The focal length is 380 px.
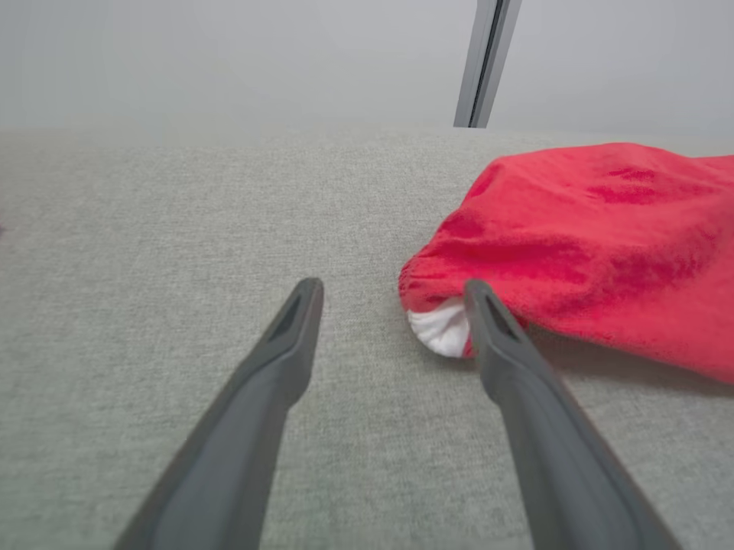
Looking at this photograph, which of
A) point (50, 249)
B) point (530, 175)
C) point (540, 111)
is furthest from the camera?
point (540, 111)

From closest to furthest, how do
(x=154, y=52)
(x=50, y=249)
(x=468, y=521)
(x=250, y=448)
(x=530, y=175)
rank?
(x=250, y=448) → (x=468, y=521) → (x=530, y=175) → (x=50, y=249) → (x=154, y=52)

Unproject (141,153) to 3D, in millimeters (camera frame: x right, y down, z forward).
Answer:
(-156, -85, 275)

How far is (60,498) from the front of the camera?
4.69 inches

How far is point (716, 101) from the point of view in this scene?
619 mm

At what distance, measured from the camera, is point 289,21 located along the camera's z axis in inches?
20.61

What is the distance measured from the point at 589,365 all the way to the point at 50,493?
191 mm

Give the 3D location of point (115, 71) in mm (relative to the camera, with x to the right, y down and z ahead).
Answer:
(-360, -293, 557)

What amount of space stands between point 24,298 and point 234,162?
14.0cm

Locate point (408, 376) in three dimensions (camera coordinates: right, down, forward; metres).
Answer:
(0.017, 0.039, 0.145)

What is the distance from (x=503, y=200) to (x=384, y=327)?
0.072 metres

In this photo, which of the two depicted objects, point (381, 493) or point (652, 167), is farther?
point (652, 167)

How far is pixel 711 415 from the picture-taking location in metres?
0.133

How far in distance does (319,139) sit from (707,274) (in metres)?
0.261

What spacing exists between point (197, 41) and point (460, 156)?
1.520 ft

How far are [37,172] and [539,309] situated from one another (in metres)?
0.310

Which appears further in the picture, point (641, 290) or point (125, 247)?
point (125, 247)

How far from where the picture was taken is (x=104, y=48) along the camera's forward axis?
53.7cm

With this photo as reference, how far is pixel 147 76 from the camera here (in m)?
0.564

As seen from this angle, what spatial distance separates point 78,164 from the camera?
0.262 meters

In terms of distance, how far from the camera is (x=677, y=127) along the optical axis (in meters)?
0.650

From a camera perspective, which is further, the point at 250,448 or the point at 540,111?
the point at 540,111

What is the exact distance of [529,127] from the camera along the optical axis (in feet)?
2.139
